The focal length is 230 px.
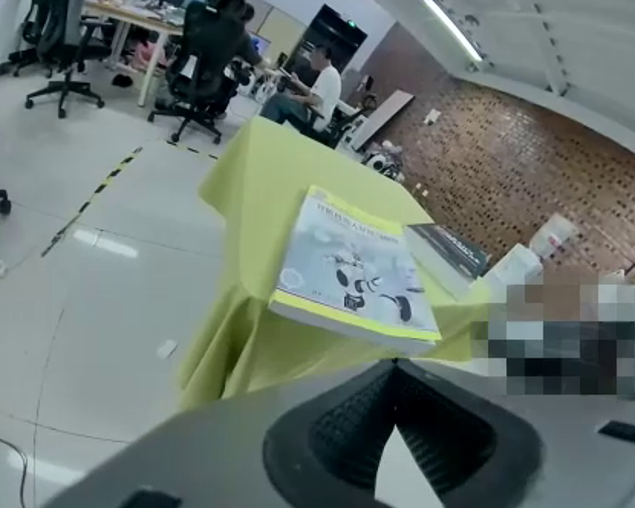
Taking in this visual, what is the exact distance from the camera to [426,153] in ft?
11.351

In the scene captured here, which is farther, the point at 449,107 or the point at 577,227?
the point at 449,107

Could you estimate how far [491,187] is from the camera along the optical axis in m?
2.310

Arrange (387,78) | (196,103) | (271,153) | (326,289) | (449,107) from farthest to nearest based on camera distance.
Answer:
1. (387,78)
2. (449,107)
3. (196,103)
4. (271,153)
5. (326,289)

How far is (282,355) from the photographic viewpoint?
0.292 m

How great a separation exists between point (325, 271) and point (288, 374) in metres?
0.178

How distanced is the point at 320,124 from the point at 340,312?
7.393 ft

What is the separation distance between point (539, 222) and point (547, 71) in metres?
1.944

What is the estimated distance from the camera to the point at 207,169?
1.668 meters

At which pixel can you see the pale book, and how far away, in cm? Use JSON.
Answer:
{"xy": [352, 273], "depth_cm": 27.8}

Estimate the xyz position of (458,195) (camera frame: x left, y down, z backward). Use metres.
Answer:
(-1.924, -0.847, -2.759)

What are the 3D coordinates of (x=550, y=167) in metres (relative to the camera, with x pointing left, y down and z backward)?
(-2.545, -1.020, -1.650)

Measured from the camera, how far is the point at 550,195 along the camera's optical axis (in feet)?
5.371

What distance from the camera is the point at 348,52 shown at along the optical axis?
6.398 metres

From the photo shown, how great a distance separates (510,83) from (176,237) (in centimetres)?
439.7

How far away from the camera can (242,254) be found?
0.249 meters

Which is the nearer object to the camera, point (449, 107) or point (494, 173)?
point (494, 173)

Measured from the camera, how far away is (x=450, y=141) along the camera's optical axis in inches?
119.81
